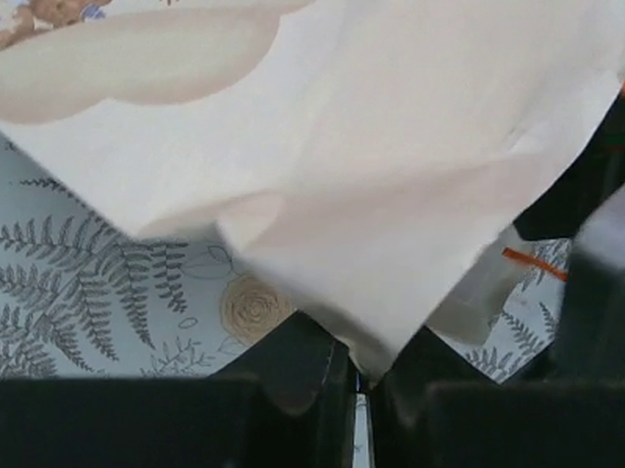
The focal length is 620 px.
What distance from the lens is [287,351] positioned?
9.0 cm

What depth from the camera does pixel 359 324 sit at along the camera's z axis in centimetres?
9.4

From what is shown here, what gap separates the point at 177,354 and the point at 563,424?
0.980 feet

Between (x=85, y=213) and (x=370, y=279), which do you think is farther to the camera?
(x=85, y=213)

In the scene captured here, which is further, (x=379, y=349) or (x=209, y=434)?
(x=379, y=349)

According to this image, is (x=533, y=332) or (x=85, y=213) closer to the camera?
(x=85, y=213)

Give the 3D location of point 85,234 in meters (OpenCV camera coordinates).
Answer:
(-0.110, 0.000, 0.309)

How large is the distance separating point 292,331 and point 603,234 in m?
0.050

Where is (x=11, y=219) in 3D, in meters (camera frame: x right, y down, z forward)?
(-0.143, -0.007, 0.305)

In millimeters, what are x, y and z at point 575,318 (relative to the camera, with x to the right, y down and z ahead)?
(45, 14, 102)

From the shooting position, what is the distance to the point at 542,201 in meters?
0.146

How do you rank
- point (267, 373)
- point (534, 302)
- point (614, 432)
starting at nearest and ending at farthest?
point (614, 432), point (267, 373), point (534, 302)

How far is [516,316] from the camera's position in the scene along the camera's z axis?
1.113ft

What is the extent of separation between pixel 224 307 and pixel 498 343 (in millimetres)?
151

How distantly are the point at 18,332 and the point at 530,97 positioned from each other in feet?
0.905

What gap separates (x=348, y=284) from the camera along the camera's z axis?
0.096 metres

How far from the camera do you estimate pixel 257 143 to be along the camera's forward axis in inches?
4.50

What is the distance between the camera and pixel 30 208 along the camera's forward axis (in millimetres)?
306

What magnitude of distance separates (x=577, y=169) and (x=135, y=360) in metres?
0.242

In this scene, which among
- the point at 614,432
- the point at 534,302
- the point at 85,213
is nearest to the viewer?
the point at 614,432

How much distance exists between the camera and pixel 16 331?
306mm

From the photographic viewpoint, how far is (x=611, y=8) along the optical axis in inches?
4.26

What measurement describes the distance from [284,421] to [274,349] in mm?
49
